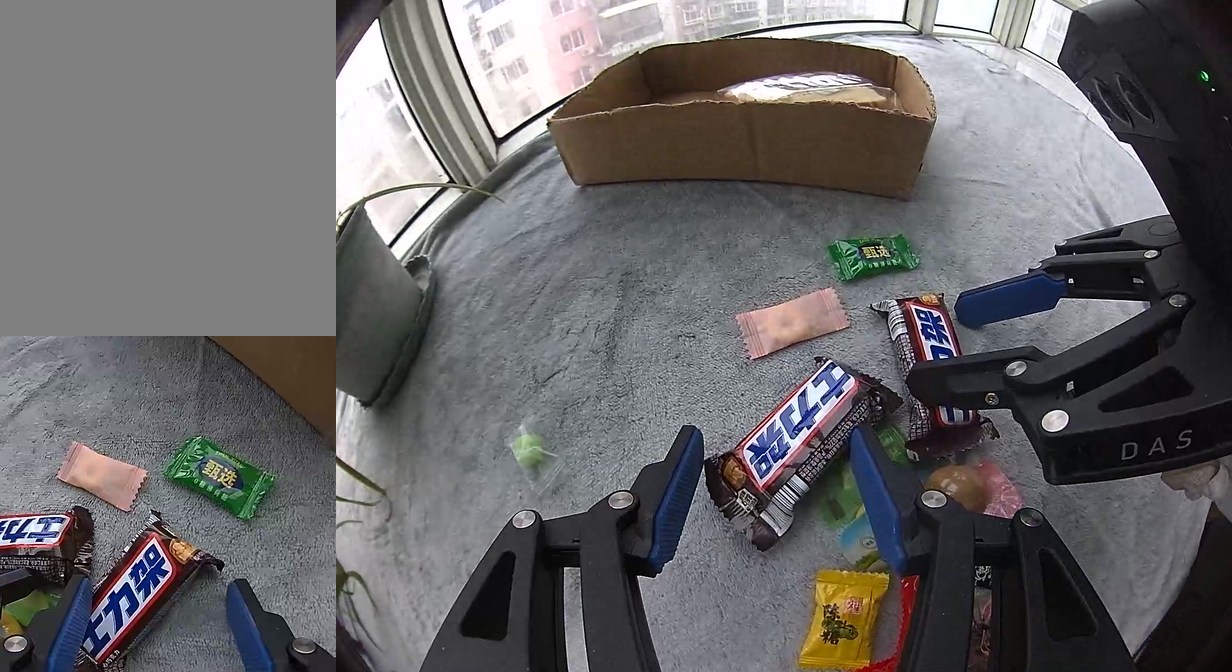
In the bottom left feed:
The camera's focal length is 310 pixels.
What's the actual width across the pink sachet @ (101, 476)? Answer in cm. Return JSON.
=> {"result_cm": 2.1}
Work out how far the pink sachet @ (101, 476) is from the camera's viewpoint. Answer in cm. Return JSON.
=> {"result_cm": 15.6}
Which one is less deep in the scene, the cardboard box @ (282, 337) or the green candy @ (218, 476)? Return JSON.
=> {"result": "cardboard box"}
